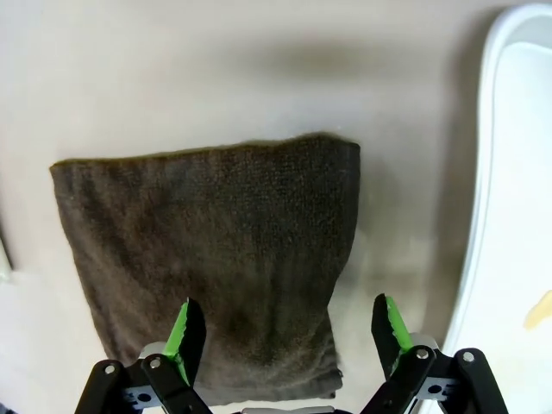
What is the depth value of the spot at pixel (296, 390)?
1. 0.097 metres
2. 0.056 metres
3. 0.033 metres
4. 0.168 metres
4.

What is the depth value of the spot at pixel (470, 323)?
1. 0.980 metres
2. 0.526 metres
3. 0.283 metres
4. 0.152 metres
4.

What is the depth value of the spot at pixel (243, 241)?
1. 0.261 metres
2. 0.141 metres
2.

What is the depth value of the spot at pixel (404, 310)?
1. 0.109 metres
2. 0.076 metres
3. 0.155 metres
3.

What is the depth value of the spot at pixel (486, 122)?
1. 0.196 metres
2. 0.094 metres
2.

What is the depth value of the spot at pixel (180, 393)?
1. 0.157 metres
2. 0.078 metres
2.

